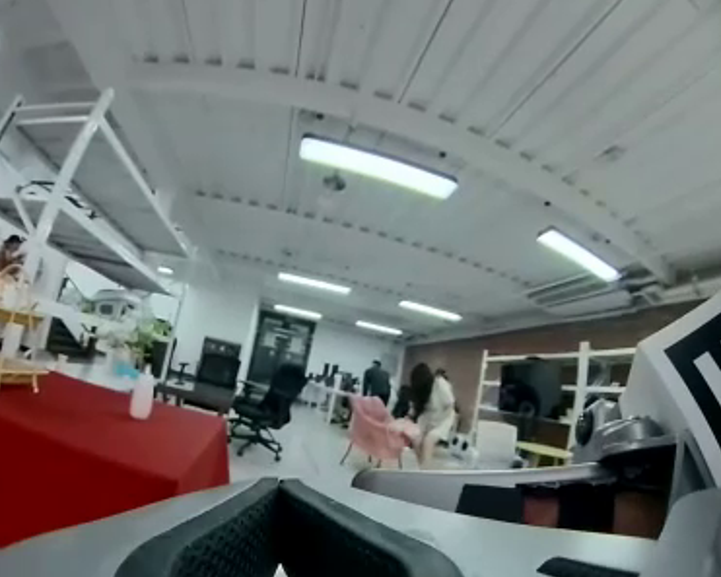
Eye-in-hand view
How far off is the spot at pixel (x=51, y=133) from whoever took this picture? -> 0.87 m
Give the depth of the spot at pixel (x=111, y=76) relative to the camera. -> 1.41 m
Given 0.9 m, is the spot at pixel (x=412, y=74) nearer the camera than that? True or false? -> false
